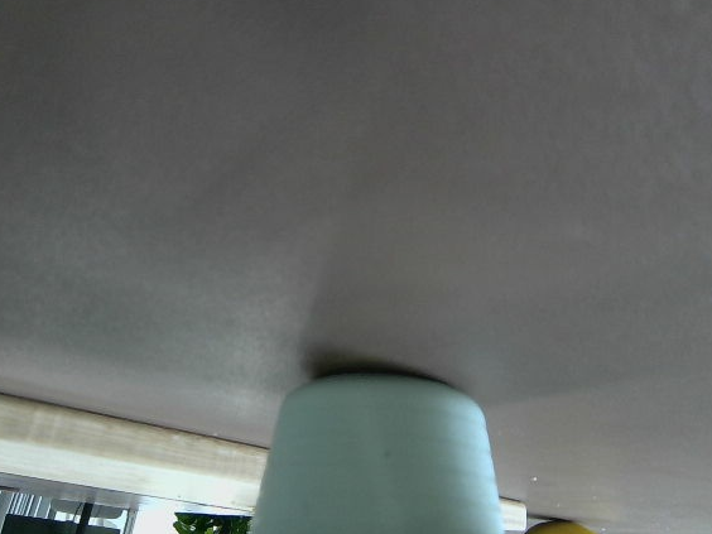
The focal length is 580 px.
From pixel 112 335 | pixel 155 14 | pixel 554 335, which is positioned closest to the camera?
pixel 155 14

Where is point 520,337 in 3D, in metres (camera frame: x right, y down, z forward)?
(0.034, 0.015, 0.121)

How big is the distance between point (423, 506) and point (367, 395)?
0.089ft

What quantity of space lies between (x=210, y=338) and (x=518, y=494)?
10.62 inches

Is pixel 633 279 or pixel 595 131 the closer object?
pixel 595 131

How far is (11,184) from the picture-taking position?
8.6 centimetres

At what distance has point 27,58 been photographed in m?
0.06

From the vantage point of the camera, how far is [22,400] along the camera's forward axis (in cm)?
24.1

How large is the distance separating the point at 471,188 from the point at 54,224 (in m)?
0.07

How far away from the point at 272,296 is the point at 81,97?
0.06 m

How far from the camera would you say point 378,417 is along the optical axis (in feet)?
0.44

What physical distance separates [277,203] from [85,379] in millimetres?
147

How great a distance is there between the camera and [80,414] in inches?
9.86

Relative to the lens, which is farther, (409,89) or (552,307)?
(552,307)

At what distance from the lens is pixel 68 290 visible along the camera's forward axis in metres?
0.12

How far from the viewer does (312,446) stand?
0.443 ft

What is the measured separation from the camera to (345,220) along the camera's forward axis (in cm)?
8.6

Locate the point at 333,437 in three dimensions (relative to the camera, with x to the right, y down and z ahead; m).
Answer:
(-0.005, 0.039, 0.134)

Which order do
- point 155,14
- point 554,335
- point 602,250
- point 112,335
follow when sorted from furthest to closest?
point 112,335 > point 554,335 > point 602,250 > point 155,14

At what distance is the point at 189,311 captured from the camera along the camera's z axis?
0.13m

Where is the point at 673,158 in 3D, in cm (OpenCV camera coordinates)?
(3.6, -1.2, 6.6)

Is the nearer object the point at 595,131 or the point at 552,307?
the point at 595,131
